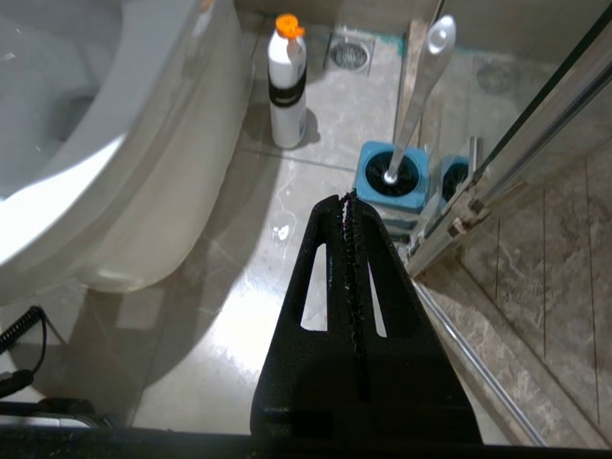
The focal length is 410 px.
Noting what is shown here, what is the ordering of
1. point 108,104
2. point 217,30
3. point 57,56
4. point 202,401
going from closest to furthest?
point 108,104
point 217,30
point 57,56
point 202,401

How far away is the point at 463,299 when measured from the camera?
2.111ft

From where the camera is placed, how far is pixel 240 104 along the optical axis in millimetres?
761

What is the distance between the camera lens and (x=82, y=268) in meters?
0.434

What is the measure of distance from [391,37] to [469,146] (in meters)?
0.572

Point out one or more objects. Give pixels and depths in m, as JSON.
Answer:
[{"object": "orange cap", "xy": [287, 27], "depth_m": 0.548}]

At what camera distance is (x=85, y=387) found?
627mm

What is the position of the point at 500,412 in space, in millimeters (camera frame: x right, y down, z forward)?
(279, 264, 594)

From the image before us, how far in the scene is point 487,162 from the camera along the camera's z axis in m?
0.382

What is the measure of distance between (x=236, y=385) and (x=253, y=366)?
0.037 metres

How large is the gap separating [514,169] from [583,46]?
0.108 metres

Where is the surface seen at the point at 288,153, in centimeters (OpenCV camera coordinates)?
(-3.8, -14.5, 78.3)

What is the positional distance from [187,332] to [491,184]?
50.7cm

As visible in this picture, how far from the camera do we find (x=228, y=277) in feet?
2.281

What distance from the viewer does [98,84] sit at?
55.8 centimetres

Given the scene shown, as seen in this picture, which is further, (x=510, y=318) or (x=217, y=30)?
(x=510, y=318)

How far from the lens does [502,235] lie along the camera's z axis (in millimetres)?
715

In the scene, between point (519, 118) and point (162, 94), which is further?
point (162, 94)
